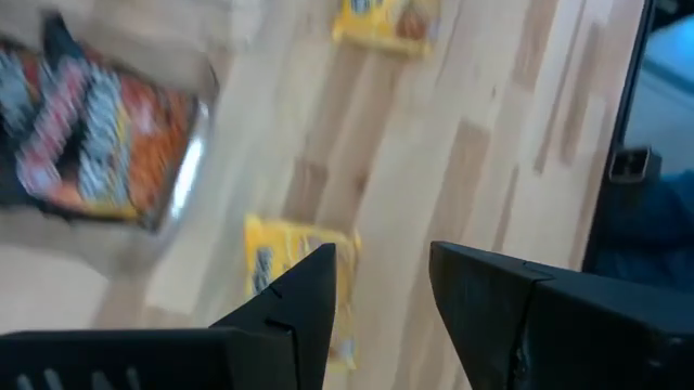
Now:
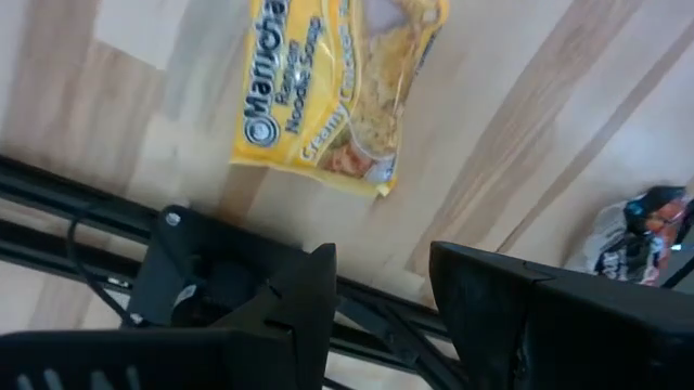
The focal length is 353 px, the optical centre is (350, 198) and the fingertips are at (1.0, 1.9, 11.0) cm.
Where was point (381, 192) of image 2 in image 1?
[350, 367]
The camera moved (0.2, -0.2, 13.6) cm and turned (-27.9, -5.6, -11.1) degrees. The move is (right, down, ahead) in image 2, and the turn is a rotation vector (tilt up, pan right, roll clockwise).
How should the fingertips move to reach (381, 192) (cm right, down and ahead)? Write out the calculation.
Same point in image 1: (350, 367)
Lens distortion: small, but there's too little parallax to triangulate reliably
Estimated depth ≈ 24.5 cm
Right of the camera = (x - centre x) * depth / focal length = (381 - 350) * 24.5 / 353 = 2.2 cm
Down from the camera = (y - centre y) * depth / focal length = (192 - 198) * 24.5 / 353 = -0.4 cm
Offset = (right, down, depth) - fingertips = (2.2, -0.4, 24.5) - (1.0, 1.9, 11.0) = (1.2, -2.3, 13.5) cm
If I closed now, would that point be between the fingertips? no
